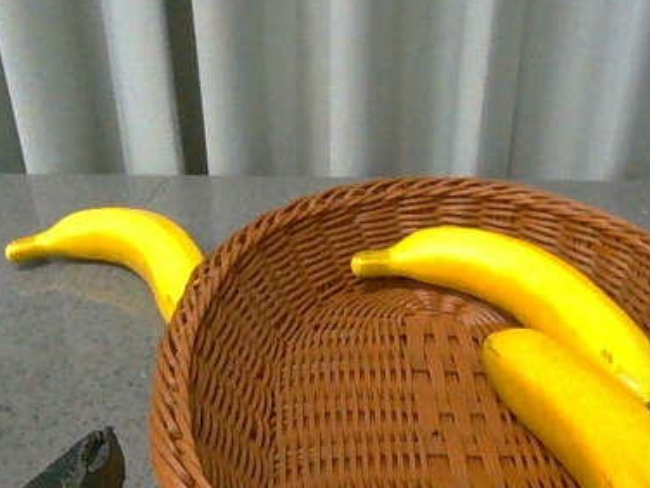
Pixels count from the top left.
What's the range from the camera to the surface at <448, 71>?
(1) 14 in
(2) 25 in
2
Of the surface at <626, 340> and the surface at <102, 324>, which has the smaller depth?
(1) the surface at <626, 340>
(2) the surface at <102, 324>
1
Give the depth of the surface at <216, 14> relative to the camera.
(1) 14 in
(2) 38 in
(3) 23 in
3
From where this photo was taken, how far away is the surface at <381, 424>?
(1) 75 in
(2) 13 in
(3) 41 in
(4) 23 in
2
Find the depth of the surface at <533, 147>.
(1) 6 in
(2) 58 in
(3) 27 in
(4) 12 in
3
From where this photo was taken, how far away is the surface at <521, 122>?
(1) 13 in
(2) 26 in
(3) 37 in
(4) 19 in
2
